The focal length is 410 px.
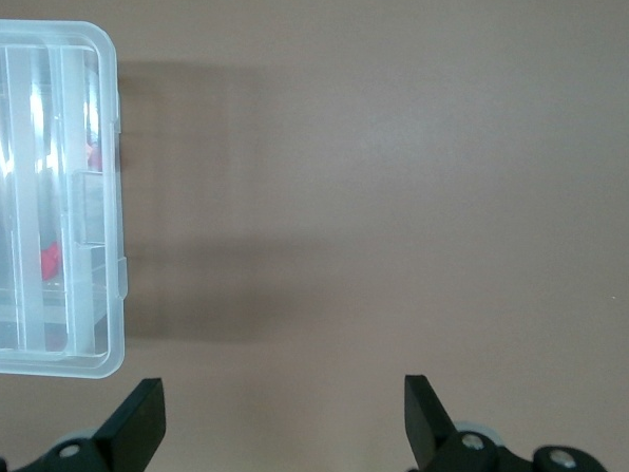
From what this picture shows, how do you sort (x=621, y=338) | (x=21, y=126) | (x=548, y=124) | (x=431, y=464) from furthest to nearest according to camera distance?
(x=621, y=338) → (x=548, y=124) → (x=21, y=126) → (x=431, y=464)

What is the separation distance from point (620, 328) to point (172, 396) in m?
0.703

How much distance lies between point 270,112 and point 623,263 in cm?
56.4

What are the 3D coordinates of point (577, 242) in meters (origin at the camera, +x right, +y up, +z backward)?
(0.388, -0.009, -0.599)

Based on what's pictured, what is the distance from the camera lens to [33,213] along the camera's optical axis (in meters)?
0.486

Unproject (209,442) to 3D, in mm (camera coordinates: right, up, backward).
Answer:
(-173, -340, -667)

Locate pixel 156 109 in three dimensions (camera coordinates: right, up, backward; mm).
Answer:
(-232, 186, -594)

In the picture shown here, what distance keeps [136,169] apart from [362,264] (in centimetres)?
36.7

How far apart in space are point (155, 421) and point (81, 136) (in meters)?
0.450

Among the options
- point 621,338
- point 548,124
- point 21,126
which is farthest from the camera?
point 621,338

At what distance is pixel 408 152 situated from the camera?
0.590m

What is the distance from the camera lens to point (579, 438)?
2.106 ft

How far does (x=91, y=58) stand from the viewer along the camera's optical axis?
1.525 ft

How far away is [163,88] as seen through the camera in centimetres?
59.0

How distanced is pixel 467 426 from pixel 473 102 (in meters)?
0.496

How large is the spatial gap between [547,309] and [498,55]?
0.379 metres

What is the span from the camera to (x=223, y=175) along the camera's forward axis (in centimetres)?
60.4

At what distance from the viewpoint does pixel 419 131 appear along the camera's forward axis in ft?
1.919

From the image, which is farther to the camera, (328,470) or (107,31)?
(328,470)

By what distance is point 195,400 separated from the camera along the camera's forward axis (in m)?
0.657

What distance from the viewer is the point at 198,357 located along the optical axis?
647 millimetres

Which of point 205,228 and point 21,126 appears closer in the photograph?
point 21,126

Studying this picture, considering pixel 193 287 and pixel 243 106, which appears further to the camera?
pixel 193 287
